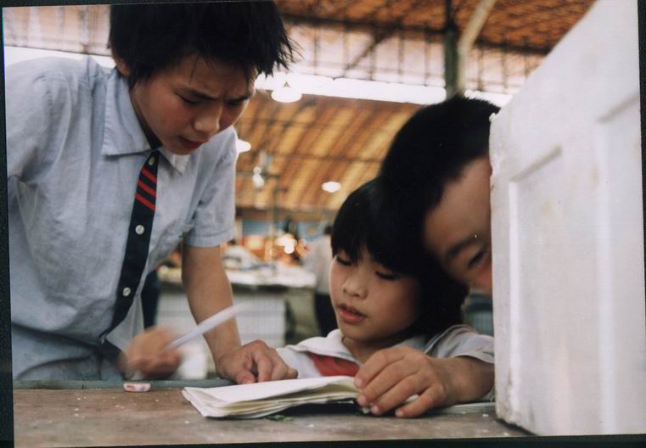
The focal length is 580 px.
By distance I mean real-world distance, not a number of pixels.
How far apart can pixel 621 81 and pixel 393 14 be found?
663 mm

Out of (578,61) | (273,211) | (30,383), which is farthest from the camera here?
(273,211)

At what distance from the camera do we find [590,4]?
101 centimetres

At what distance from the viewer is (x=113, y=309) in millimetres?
1173

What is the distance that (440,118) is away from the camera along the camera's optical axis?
3.77ft

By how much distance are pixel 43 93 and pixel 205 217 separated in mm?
399

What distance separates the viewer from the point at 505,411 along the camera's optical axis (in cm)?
85

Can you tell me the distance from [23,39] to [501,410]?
1120 millimetres

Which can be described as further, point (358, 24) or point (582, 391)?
point (358, 24)

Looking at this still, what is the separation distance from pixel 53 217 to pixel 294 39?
0.58 meters

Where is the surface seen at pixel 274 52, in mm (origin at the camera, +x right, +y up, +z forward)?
(-88, 313, 1062)

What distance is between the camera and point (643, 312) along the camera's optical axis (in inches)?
27.2

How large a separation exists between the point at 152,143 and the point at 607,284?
0.86 meters

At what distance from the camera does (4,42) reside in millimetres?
1175

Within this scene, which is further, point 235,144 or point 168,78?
point 235,144

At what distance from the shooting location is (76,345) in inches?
46.4

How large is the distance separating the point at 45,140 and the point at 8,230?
0.73 feet

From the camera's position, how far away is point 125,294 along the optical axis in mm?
1171

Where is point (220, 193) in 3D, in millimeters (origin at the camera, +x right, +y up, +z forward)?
(-227, 67, 1289)

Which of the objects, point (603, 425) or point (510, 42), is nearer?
point (603, 425)

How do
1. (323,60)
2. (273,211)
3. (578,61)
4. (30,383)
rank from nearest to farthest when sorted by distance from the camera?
(578,61) < (30,383) < (323,60) < (273,211)

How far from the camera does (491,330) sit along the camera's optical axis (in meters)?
1.09

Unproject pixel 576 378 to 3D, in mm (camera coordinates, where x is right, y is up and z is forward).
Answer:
(321, -195, 737)
